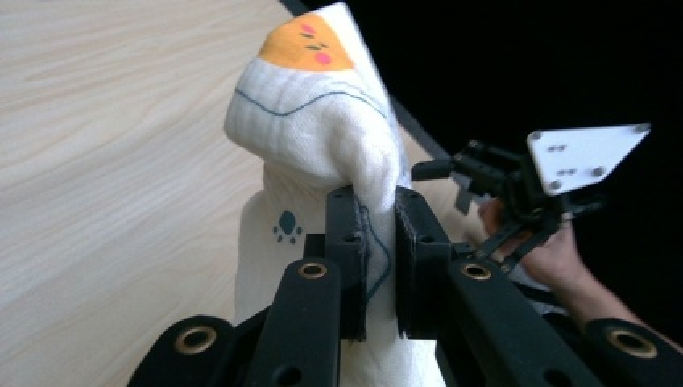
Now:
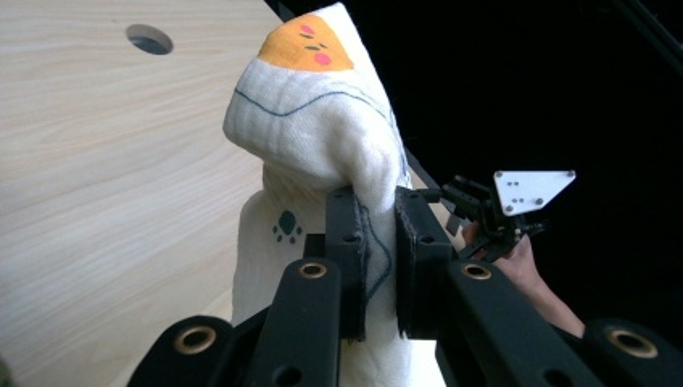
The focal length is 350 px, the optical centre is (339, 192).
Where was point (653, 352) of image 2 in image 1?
on the gripper
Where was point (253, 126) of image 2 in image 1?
moved
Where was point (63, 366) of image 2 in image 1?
out of view
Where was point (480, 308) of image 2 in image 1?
on the gripper
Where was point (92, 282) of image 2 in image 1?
out of view
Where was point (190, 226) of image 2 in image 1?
[82, 248]
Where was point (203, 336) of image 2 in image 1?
on the gripper
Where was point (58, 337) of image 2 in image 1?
out of view
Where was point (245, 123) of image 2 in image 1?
moved
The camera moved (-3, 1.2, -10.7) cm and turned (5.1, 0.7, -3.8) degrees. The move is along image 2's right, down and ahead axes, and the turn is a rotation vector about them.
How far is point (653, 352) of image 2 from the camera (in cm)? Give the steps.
In image 1: it moves with the camera, so can't triangulate
Depth ≈ 5.2 cm
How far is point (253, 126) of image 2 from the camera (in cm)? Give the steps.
In image 1: it moved, so can't triangulate
Depth ≈ 10.2 cm
